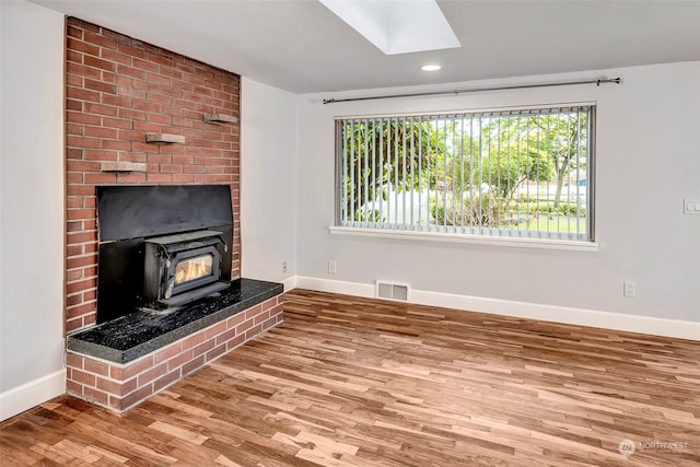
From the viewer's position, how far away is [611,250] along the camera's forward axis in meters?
3.83

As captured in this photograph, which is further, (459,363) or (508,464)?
(459,363)

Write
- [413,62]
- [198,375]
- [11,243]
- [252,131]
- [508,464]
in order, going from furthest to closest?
[252,131]
[413,62]
[198,375]
[11,243]
[508,464]

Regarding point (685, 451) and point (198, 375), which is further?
point (198, 375)

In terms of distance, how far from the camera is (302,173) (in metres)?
5.03

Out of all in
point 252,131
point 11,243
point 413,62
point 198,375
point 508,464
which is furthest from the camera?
point 252,131

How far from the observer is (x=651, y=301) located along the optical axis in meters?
3.74

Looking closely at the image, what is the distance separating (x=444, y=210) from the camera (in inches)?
175

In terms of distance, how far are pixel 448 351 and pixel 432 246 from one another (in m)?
1.39

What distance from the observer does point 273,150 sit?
4.63 metres

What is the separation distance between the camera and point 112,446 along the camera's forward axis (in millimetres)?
2121

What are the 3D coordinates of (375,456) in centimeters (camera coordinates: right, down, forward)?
(12, 104, 206)

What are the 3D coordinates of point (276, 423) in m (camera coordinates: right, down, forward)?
(-0.39, 1.00, 2.33)

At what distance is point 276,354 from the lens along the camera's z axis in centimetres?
322

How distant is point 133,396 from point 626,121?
415cm

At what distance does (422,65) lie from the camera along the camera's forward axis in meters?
3.59

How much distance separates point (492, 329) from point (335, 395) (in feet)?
5.84

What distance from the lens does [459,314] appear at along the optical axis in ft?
14.0

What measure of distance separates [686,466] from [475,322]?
2076mm

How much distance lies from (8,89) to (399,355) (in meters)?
2.86

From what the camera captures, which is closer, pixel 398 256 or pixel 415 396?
pixel 415 396

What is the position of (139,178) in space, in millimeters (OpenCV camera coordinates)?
(-1468, -381, 3094)

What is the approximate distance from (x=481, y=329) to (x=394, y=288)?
3.71ft
